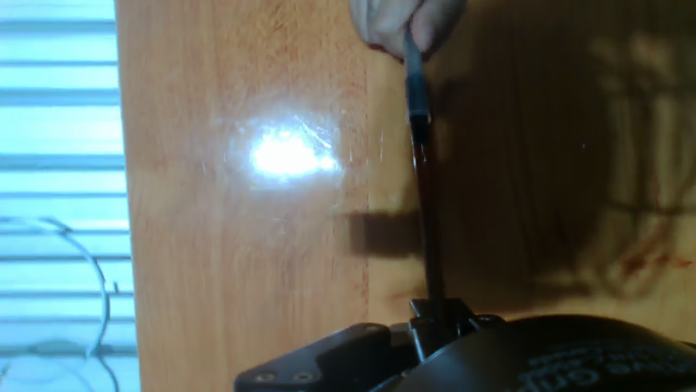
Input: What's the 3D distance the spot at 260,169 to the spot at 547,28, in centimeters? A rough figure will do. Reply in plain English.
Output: It comes to 22 cm.
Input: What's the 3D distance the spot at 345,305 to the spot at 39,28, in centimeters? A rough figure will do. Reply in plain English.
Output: It comes to 28 cm.
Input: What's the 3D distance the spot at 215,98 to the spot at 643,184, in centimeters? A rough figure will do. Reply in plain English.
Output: It comes to 30 cm.
